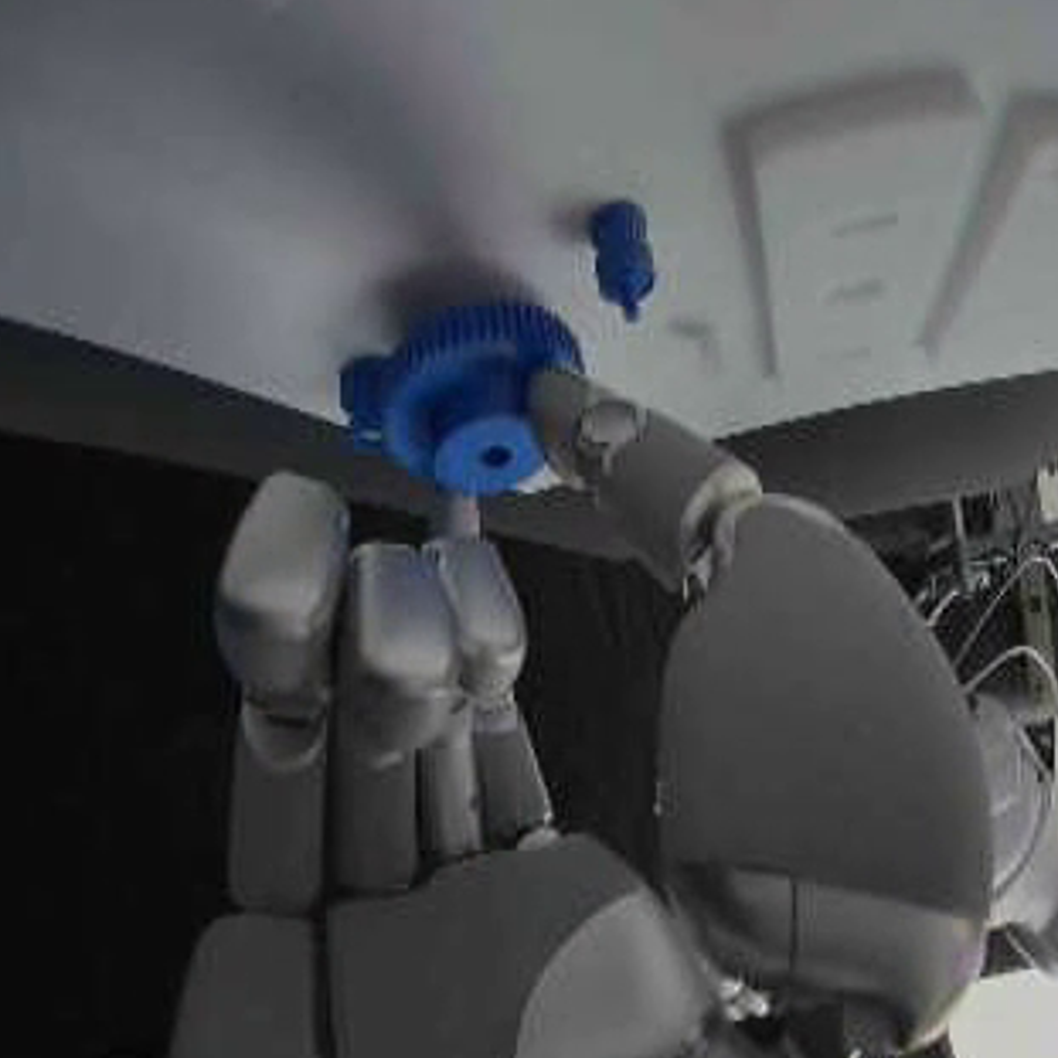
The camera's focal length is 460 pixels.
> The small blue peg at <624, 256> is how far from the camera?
0.091 meters.
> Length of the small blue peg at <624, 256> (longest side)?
0.023 meters.
